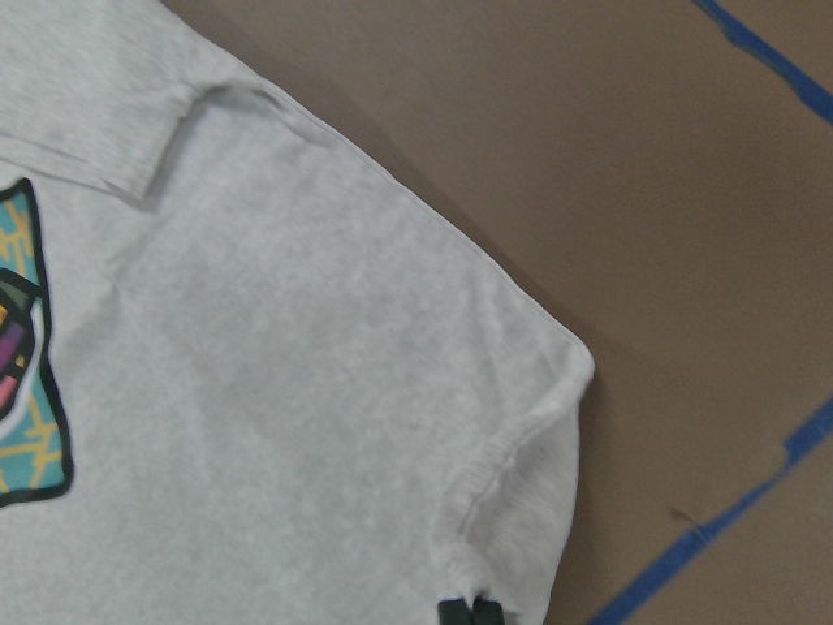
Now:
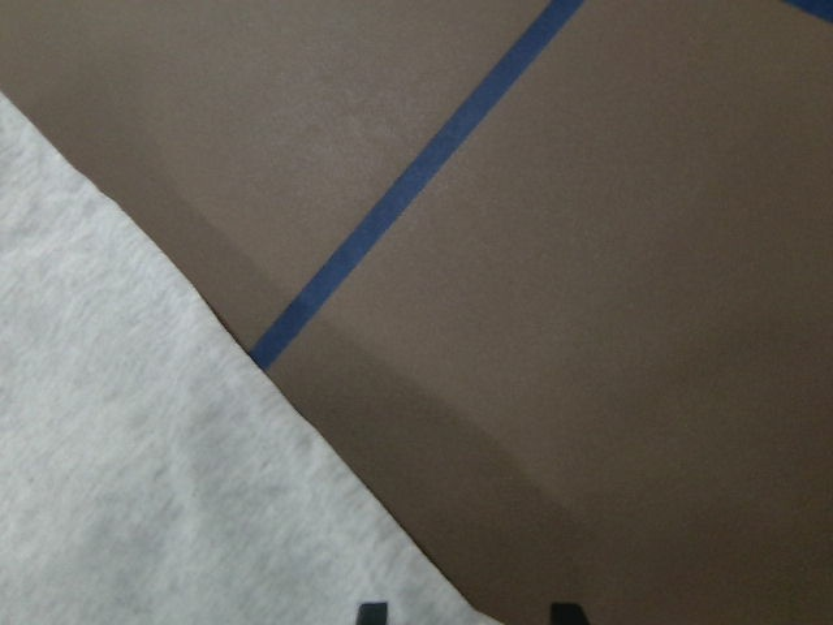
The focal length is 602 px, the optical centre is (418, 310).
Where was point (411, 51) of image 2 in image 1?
out of view
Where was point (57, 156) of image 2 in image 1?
out of view
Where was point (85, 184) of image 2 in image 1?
out of view
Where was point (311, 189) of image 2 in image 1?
out of view
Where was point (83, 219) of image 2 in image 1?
out of view
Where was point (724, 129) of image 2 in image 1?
out of view
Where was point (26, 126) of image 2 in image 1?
out of view
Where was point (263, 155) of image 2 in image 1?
out of view
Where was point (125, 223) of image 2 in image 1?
out of view
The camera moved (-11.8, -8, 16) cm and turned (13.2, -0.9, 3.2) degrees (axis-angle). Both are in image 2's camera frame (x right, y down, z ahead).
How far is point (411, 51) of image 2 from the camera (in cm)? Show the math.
Same point in image 1: out of view, so can't triangulate
Estimated depth ≈ 22.8 cm
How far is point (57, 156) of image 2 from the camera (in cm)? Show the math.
Same point in image 1: out of view, so can't triangulate
Estimated depth ≈ 23.8 cm
